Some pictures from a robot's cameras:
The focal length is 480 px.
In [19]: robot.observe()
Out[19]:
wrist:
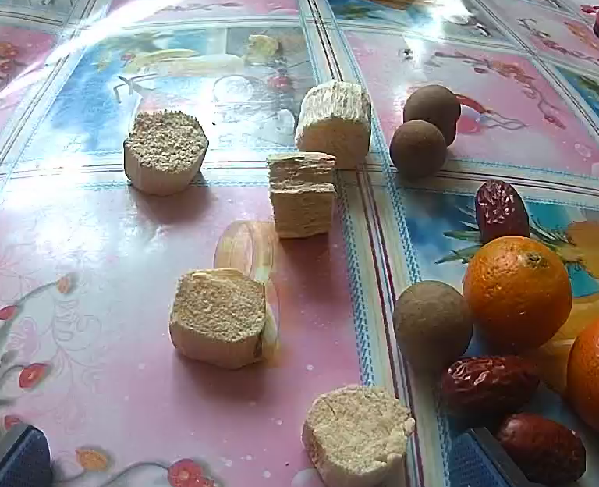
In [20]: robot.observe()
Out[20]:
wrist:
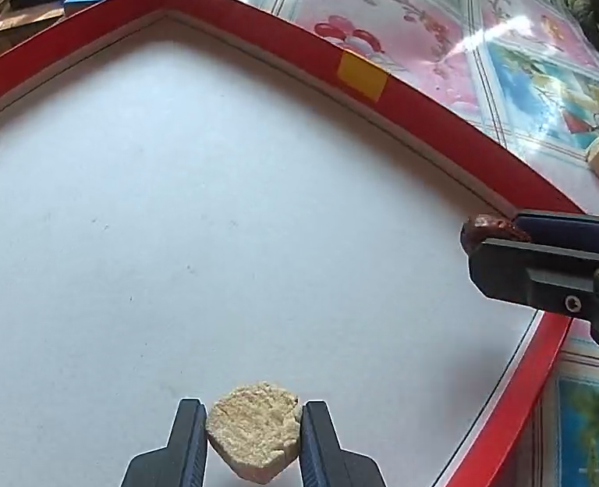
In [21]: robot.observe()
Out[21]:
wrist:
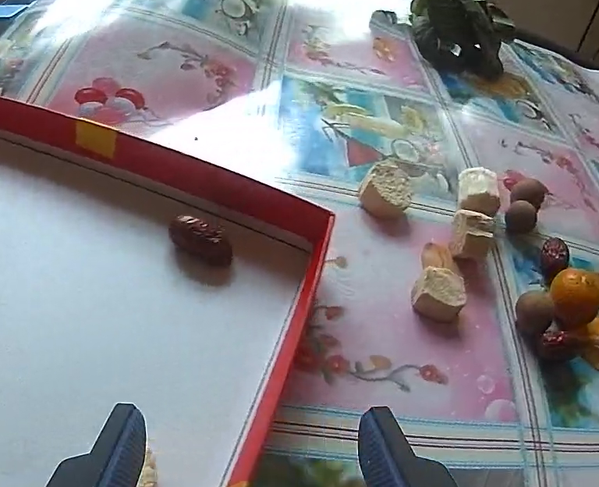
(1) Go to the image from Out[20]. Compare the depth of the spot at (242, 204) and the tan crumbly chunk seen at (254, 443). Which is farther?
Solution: spot at (242, 204)
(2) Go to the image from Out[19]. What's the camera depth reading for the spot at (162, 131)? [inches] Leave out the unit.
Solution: 6.4
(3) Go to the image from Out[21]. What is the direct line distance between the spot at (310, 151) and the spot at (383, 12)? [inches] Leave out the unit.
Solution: 12.0
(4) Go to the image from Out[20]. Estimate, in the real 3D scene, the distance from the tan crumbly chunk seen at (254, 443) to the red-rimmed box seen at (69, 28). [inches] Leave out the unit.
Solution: 8.6
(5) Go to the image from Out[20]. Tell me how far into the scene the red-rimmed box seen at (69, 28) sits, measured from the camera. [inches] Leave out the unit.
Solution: 8.3
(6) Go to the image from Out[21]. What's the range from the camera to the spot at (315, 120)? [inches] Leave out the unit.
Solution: 12.9
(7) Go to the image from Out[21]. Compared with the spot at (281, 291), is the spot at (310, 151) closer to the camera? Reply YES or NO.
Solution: NO.
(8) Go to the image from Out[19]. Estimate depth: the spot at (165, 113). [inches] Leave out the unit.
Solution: 6.5
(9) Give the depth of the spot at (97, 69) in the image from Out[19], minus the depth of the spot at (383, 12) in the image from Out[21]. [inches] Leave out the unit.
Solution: -11.0
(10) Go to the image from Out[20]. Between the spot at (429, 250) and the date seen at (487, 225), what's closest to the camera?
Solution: date seen at (487, 225)
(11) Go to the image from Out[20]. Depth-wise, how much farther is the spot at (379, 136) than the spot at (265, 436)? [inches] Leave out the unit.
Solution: 4.6
